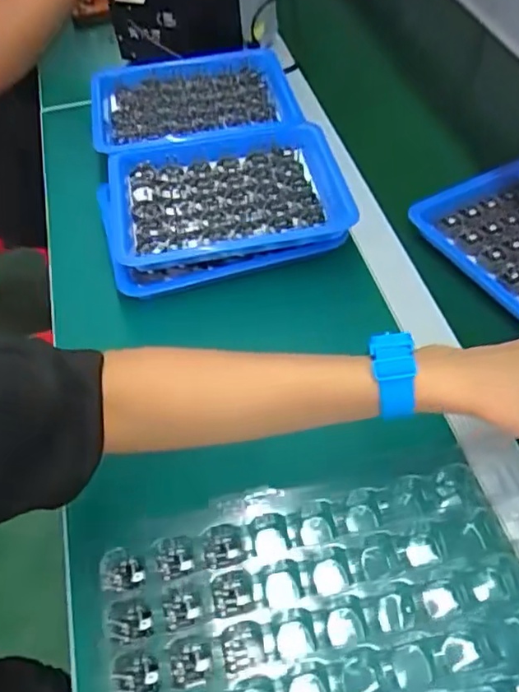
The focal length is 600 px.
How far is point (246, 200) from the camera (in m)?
0.56
